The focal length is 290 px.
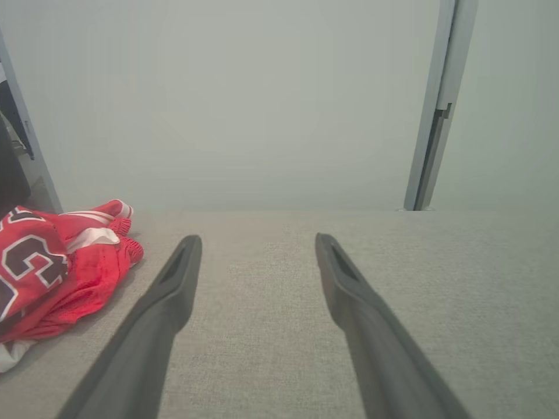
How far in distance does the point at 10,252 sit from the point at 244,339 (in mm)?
198

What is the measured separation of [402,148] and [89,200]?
0.837 metres

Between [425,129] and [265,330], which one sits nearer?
[265,330]

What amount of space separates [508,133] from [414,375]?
816mm

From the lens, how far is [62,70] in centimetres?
61.2

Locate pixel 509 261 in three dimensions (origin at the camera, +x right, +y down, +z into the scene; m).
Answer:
(0.255, 0.058, 0.329)

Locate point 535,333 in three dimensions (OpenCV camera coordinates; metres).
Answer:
(0.208, 0.101, 0.239)

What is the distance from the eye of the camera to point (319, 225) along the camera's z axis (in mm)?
423

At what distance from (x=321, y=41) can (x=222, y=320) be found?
57.6 cm

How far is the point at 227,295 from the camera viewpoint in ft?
0.949

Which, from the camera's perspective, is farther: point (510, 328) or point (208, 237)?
point (208, 237)

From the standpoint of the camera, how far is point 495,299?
0.901 ft

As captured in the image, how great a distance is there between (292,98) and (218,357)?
0.563 meters

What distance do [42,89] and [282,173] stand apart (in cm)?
61.1

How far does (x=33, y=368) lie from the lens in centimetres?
22.1

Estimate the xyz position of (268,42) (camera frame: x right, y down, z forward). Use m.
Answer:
(-0.023, -0.351, 0.593)

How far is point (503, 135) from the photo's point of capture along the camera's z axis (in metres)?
0.673

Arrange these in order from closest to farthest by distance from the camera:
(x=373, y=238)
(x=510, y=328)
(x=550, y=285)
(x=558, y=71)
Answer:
(x=510, y=328) → (x=550, y=285) → (x=373, y=238) → (x=558, y=71)

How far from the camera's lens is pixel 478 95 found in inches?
25.16

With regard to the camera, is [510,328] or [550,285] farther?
[550,285]

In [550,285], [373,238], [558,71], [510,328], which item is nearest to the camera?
[510,328]

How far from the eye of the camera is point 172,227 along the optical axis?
43.3 centimetres

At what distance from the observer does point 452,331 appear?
0.243 m
